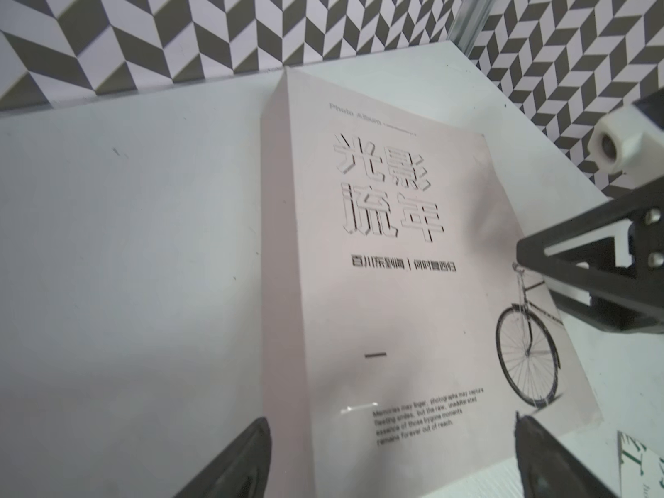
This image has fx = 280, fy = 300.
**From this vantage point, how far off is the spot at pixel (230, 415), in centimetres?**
I'd estimate 14.6 cm.

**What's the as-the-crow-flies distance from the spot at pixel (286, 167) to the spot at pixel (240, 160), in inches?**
approx 2.6 in

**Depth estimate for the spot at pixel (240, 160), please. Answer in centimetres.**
The depth is 22.6 cm.

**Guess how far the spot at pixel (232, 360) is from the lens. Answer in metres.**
It's 0.157 m away.

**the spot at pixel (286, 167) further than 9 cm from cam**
yes

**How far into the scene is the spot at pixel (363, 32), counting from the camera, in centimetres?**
Its depth is about 35.1 cm.

